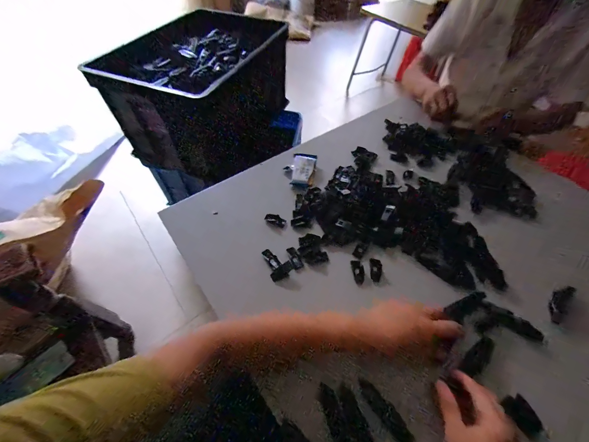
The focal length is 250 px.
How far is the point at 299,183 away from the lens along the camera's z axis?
51.7 centimetres

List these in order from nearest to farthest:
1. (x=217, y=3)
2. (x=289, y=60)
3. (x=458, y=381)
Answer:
(x=458, y=381) < (x=217, y=3) < (x=289, y=60)

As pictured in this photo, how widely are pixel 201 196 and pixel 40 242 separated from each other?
14.16 inches

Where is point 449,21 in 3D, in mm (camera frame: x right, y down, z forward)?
(419, -541, 683)

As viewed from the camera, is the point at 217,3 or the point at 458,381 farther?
the point at 217,3

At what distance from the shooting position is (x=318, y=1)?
2.139 meters

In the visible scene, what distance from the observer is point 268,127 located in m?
0.977

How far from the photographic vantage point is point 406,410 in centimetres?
30.2

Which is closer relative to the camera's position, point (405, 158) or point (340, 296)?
point (340, 296)

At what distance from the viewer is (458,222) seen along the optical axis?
462mm

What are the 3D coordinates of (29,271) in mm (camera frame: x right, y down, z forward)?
(-559, 107, 531)

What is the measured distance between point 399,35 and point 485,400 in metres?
1.905

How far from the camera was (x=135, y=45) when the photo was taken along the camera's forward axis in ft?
2.213

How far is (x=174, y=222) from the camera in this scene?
1.510 feet

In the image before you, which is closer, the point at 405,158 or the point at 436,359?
the point at 436,359

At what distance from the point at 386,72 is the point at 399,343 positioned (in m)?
1.892

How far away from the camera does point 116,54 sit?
63.7 cm

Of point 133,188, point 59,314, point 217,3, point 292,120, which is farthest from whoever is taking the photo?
point 217,3

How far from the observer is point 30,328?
544 millimetres

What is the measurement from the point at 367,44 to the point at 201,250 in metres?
1.741

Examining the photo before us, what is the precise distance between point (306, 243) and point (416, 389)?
9.84 inches

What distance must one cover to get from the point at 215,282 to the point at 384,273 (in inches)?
11.86

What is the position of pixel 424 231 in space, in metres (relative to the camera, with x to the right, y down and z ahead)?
(0.228, 0.019, 0.443)
